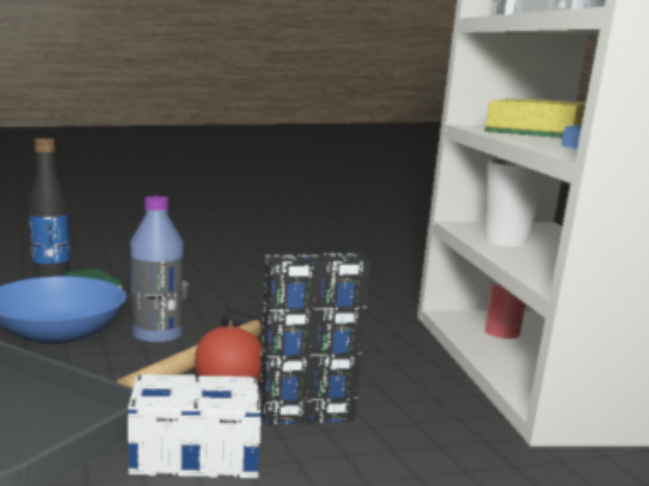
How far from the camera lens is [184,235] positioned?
156.4 centimetres

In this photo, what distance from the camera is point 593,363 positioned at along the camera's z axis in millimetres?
785

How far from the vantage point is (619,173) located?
29.08 inches

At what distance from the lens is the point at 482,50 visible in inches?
41.77

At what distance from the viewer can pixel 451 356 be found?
101.6cm

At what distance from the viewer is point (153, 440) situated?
0.66m

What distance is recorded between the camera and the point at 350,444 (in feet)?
2.51
